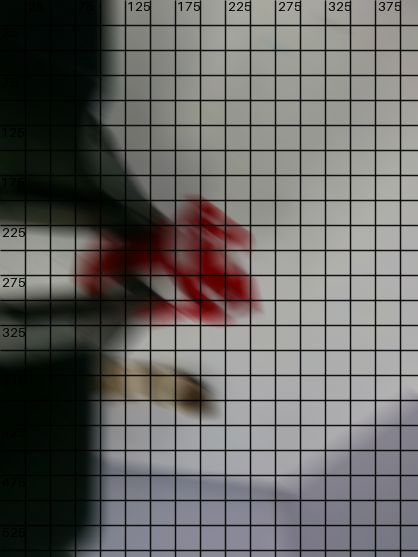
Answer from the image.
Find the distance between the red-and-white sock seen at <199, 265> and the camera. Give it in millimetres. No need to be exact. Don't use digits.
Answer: one hundred twenty-one millimetres
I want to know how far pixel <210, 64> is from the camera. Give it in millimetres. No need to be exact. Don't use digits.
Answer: two hundred eleven millimetres
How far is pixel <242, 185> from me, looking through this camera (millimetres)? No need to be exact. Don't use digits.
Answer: two hundred sixty-four millimetres
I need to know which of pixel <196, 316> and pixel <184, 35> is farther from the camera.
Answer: pixel <184, 35>
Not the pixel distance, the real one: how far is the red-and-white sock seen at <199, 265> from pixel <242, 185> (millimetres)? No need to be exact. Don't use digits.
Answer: one hundred sixty-one millimetres
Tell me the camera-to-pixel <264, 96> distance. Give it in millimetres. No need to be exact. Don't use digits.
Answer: two hundred twenty-two millimetres
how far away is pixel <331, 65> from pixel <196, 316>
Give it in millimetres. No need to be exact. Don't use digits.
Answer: one hundred eighty-seven millimetres
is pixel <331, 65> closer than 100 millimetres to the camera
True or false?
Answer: false
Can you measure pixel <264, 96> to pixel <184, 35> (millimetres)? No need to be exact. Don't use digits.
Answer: sixty-one millimetres
